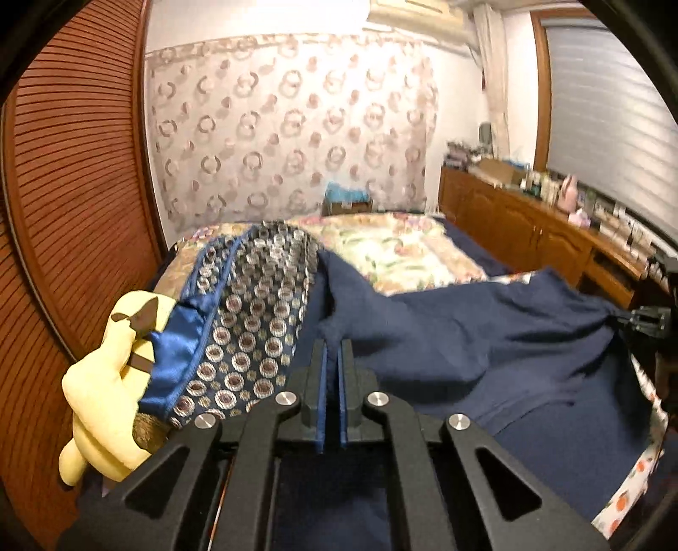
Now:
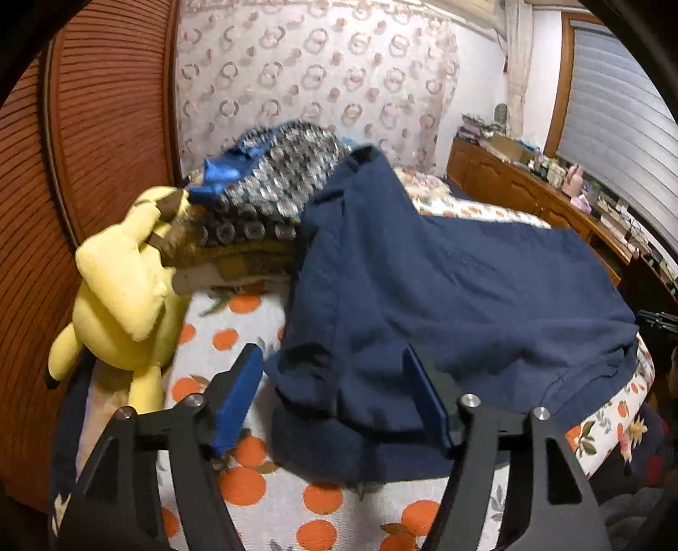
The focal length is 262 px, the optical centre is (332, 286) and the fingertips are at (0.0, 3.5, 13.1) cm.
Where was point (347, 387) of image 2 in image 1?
out of view
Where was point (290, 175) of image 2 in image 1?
[249, 345]
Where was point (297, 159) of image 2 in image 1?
[257, 310]
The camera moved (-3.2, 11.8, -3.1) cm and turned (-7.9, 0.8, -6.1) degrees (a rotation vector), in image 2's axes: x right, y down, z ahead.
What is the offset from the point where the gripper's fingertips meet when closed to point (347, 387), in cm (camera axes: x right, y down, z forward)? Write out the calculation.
Same point in image 1: out of view, so can't triangulate
Depth by eye: about 12.8 cm
Right of the camera: about 0.8 cm
Down from the camera: about 5.2 cm
Offset = (right, down, depth) - fingertips = (0.8, 5.2, 12.8) - (0.0, 3.5, 13.1) = (0.8, 1.7, -0.3) cm
Is that point where the fingertips would close? maybe
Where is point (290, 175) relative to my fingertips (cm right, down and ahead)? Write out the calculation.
Same point in image 1: (249, 345)
Lens distortion: too large to triangulate
Depth by eye: about 23.2 cm
Right of the camera: about -4.0 cm
Down from the camera: about -10.6 cm
Offset = (right, down, depth) - fingertips = (-4.0, -10.6, 23.2) - (0.0, 3.5, 13.1) = (-4.0, -14.1, 10.1) cm
Is that point where the fingertips would close? no
